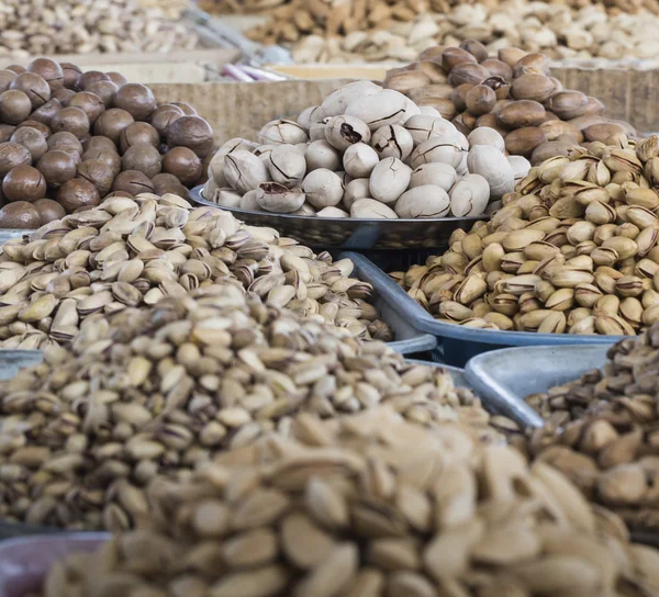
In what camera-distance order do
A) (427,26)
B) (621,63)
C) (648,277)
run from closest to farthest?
1. (648,277)
2. (621,63)
3. (427,26)

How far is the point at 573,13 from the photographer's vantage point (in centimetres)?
492

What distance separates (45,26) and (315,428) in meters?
4.36

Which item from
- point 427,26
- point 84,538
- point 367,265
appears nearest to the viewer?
point 84,538

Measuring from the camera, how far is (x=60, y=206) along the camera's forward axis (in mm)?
2125

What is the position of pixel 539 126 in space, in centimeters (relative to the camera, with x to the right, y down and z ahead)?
(57, -47, 228)

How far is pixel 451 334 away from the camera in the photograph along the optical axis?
56.9 inches

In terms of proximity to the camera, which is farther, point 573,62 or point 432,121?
point 573,62

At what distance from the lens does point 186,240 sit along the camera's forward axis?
1508mm

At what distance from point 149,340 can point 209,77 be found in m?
3.45

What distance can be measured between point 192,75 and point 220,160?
223cm

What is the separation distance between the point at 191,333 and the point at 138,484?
0.17m

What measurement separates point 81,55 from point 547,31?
244cm

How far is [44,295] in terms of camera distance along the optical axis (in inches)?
56.4

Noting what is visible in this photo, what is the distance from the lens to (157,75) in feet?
13.6

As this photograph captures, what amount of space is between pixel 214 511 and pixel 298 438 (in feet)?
0.37

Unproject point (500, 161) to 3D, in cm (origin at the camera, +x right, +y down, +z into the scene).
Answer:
(40, -32, 196)

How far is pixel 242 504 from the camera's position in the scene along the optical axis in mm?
636

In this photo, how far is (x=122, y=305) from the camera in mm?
1318

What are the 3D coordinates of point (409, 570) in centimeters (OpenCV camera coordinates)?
(6, 19, 60)

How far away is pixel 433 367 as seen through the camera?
47.5 inches

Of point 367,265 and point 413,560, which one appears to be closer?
point 413,560

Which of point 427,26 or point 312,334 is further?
point 427,26
